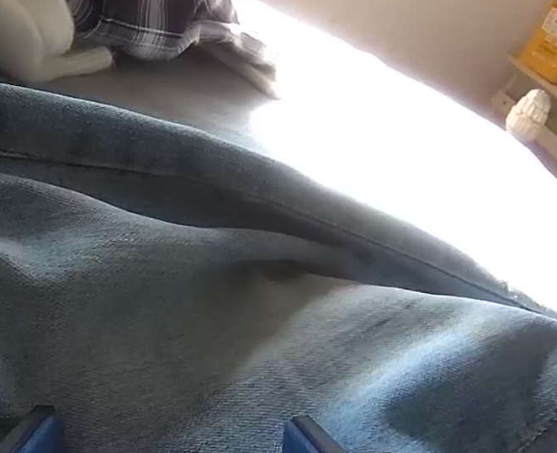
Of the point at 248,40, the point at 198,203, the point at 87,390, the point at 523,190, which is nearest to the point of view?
the point at 87,390

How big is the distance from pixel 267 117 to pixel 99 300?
0.969 ft

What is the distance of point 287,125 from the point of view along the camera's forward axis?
0.46m

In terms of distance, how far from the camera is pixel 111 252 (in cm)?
18.4

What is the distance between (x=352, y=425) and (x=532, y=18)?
2.08 m

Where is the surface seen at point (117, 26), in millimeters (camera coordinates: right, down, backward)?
(-92, -120, -354)

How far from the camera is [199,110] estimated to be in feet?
1.27

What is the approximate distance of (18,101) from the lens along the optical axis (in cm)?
18.4

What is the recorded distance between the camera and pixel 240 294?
20.9 centimetres

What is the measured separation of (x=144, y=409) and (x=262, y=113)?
1.035 ft

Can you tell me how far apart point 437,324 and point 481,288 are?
0.04m

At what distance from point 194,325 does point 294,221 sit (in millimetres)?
57

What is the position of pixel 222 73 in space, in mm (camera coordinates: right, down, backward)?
(-41, -120, -485)

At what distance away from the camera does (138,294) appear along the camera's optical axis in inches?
7.20

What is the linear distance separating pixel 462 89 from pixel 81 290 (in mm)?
1992

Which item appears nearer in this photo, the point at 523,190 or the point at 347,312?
the point at 347,312

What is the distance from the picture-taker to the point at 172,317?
18.8 cm

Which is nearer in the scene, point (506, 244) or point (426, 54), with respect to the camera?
point (506, 244)

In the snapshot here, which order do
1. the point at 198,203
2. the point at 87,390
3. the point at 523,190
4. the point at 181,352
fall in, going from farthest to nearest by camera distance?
the point at 523,190 → the point at 198,203 → the point at 181,352 → the point at 87,390

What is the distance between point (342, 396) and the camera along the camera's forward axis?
0.19 m

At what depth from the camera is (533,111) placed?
4.443ft

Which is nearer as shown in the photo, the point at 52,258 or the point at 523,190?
the point at 52,258

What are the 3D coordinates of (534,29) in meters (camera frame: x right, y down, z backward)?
(0.877, -0.662, -1.936)
